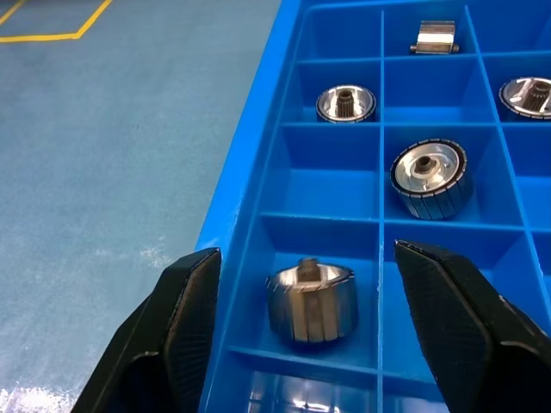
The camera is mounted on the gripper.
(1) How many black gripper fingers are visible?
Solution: Two
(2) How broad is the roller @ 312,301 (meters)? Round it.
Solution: 0.04 m
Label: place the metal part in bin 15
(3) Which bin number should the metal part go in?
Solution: Bin 15
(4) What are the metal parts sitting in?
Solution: A blue divided tray
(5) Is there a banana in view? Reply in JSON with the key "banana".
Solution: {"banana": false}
